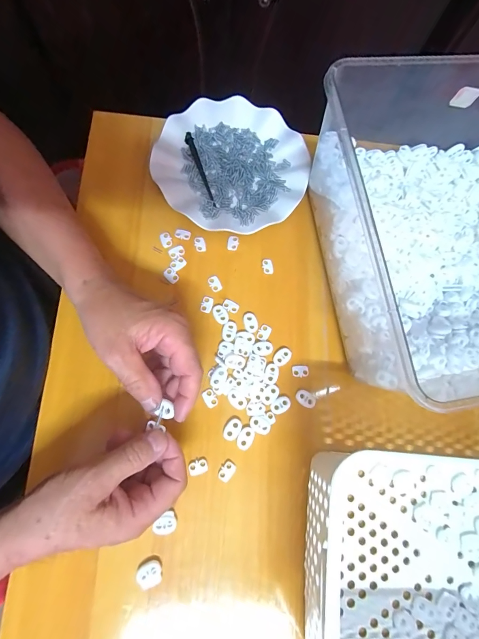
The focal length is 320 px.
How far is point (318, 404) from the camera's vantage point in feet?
1.144

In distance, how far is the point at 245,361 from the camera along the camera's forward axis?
348 mm

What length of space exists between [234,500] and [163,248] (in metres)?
0.281

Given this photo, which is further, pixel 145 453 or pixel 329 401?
pixel 329 401

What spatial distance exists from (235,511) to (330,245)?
291mm

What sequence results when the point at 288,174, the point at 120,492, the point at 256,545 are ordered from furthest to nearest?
the point at 288,174 → the point at 256,545 → the point at 120,492

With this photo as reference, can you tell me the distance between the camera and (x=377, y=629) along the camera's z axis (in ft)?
0.991

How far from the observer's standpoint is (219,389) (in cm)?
34.0

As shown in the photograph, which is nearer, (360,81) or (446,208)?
(446,208)

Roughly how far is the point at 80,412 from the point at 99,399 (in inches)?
0.87

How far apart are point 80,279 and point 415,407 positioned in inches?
14.60

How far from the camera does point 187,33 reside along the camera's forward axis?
0.530 meters

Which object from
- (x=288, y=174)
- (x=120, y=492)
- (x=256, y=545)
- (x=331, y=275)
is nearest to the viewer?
(x=120, y=492)

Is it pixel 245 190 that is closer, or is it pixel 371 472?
pixel 371 472

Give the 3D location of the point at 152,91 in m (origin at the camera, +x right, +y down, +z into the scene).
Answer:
(-0.162, -0.429, 0.602)

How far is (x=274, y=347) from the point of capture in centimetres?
35.7

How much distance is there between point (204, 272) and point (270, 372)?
136 millimetres

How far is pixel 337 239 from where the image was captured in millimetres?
343

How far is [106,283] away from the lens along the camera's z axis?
271 mm

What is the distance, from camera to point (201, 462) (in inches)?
12.73

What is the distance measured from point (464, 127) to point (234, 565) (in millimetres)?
600

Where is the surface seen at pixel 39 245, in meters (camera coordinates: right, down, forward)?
(-0.181, -0.067, 0.291)

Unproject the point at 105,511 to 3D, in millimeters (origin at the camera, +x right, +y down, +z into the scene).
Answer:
(-97, 139, 232)
